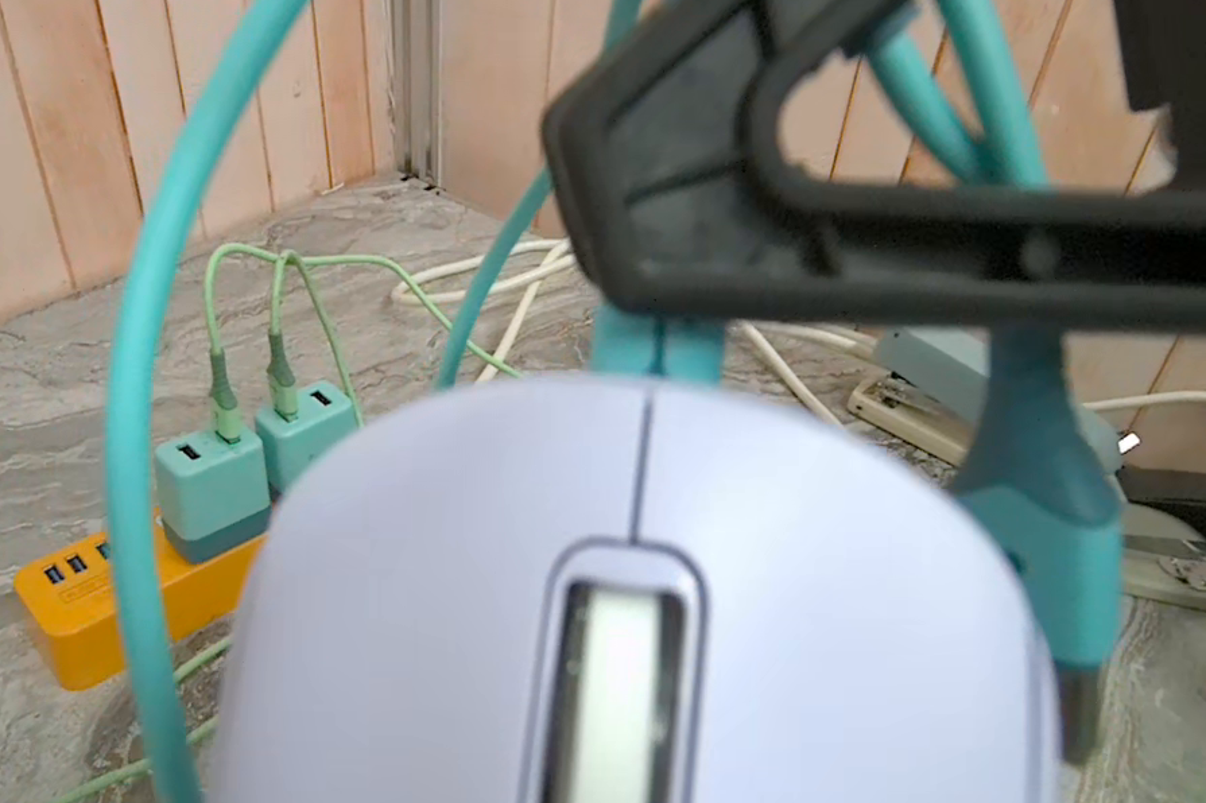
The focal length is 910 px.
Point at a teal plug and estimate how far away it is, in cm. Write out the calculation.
Location: (310, 421)
Opposite edges: (265, 458), (340, 389)
Size in the image = √((340 − 265)² + (458 − 389)²) = 102 px
True size ≈ 4.3 cm
Distance from the camera = focal length × true size / size in the image = 910 × 4.3 / 102 = 38.4 cm
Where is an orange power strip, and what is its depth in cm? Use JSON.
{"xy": [68, 589], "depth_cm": 36.7}
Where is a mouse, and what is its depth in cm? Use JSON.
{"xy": [633, 763], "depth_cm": 5.9}
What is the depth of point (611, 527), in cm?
6.3
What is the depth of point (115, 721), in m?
0.36
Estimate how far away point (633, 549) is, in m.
0.06
